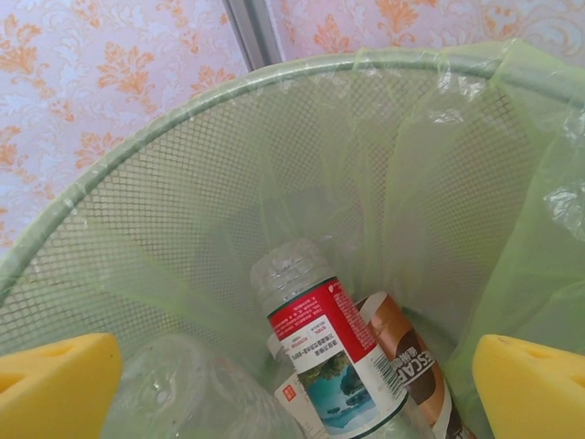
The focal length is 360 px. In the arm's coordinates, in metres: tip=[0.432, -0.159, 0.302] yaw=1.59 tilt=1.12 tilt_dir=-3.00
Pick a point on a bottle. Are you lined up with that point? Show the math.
Bottle: at (358, 395)
Going straight down, the gripper lands at: (359, 427)
Offset right in the image ≈ 0.001 m
Offset up in the image ≈ 0.016 m
Image right, in the arm's axes = (cos(yaw), sin(yaw)) = (cos(1.59), sin(1.59)) = (-0.019, 1.000)
Image up, in the arm's axes = (-sin(yaw), cos(yaw)) = (-1.000, -0.019)
Move = offset right × image right + offset up × image up = 0.001 × (-0.019, 1.000) + 0.016 × (-1.000, -0.019) = (-0.016, 0.001) m
Target = tip + move = (0.432, -0.159) + (-0.016, 0.001) = (0.416, -0.158) m
Length of the move = √((-0.016)² + 0.001²) = 0.016 m
Lined up (within 0.02 m)? 0.016 < 0.02, so yes
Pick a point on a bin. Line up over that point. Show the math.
Bin: at (430, 166)
Going straight down, the gripper lands at: (359, 427)
Offset right in the image ≈ 0.059 m
Offset up in the image ≈ 0.110 m
Image right, in the arm's axes = (cos(yaw), sin(yaw)) = (cos(1.59), sin(1.59)) = (-0.019, 1.000)
Image up, in the arm's axes = (-sin(yaw), cos(yaw)) = (-1.000, -0.019)
Move = offset right × image right + offset up × image up = 0.059 × (-0.019, 1.000) + 0.110 × (-1.000, -0.019) = (-0.111, 0.057) m
Target = tip + move = (0.432, -0.159) + (-0.111, 0.057) = (0.321, -0.102) m
Length of the move = √((-0.111)² + 0.057²) = 0.125 m
Lined up before moving (within 0.02 m)? 0.125 ≥ 0.02, so no
